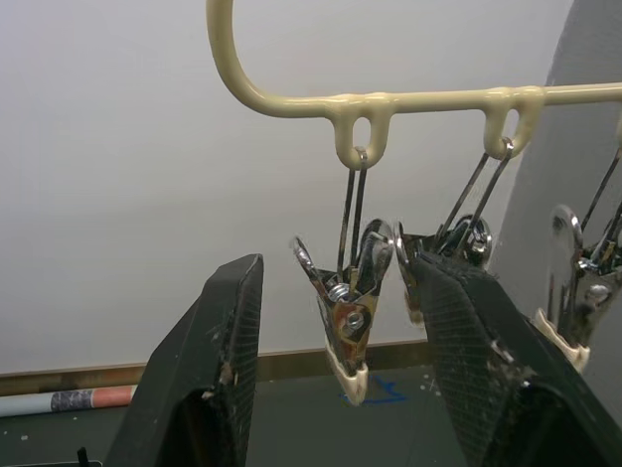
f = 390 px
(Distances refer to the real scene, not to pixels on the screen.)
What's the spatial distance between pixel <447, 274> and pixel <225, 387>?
51 millimetres.

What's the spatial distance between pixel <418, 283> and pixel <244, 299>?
50 millimetres.

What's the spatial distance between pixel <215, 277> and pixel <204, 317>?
13 millimetres.

